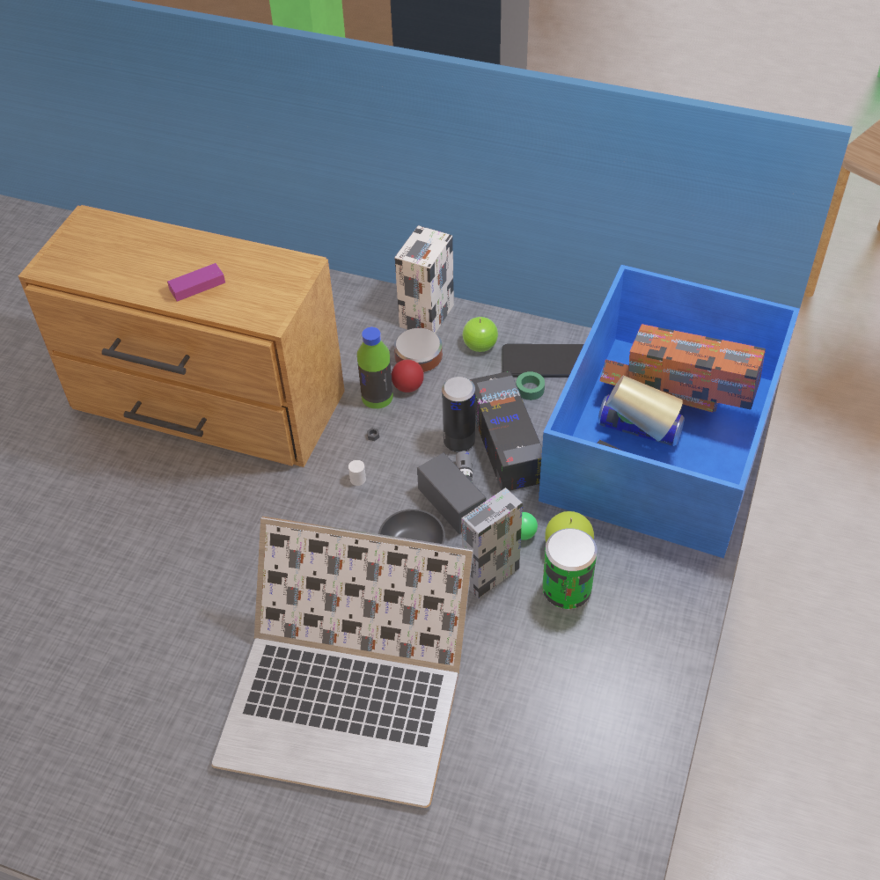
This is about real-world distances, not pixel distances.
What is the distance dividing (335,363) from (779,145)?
851 mm

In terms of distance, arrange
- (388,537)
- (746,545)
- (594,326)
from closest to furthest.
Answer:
(388,537)
(594,326)
(746,545)

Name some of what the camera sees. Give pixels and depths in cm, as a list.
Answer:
- ball [407,376]: 197.6 cm
- box [425,279]: 200.1 cm

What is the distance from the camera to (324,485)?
1891mm

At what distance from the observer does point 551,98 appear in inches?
82.35

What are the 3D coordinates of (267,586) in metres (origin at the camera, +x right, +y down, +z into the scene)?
(-0.248, 0.210, 1.670)

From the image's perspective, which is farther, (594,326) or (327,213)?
(327,213)

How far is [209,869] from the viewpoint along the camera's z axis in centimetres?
149.2

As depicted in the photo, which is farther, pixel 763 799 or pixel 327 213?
pixel 327 213

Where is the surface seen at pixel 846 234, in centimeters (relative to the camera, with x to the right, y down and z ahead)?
(118.2, -59.8, 338.6)

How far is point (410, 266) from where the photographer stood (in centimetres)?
199.4

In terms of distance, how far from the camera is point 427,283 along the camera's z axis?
6.586 feet

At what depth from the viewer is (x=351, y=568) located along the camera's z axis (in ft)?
5.377

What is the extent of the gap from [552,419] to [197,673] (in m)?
0.639

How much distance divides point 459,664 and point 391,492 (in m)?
0.345

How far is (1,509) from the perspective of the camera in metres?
1.874

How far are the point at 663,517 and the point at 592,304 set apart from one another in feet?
2.536

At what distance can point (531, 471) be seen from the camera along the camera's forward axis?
1849 mm
